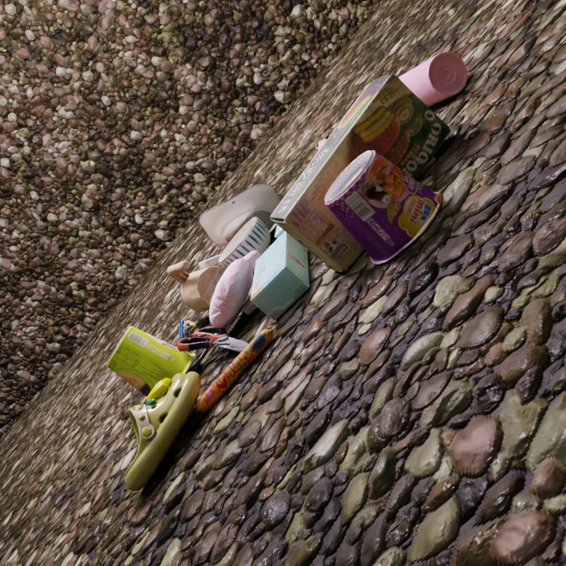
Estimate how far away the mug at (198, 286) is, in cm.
141.9
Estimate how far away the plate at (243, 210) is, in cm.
146.5
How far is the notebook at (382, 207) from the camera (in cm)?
104.3
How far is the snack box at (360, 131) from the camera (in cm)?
94.2
